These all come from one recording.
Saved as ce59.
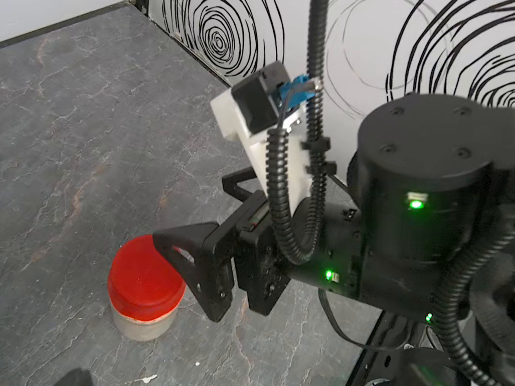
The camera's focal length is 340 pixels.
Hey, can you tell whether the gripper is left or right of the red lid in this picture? right
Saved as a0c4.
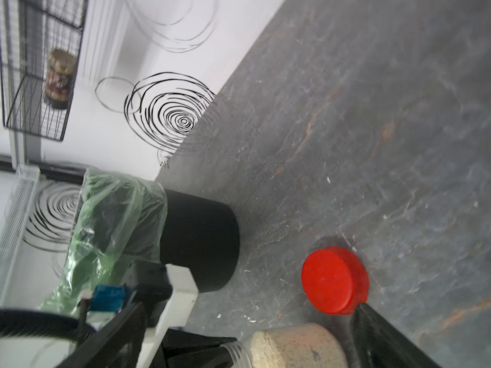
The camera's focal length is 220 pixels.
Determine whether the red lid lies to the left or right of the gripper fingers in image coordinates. right
